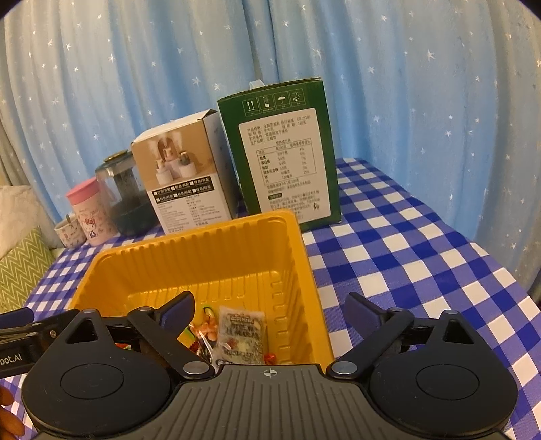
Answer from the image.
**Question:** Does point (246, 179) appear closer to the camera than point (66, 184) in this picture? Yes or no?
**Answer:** Yes.

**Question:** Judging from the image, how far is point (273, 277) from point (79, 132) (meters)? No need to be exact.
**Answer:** 0.89

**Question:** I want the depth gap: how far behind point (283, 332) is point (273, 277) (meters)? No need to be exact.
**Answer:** 0.06

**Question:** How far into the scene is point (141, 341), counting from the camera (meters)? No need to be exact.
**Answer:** 0.07

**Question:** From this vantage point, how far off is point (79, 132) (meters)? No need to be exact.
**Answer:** 0.67

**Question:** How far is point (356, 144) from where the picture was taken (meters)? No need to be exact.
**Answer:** 0.60

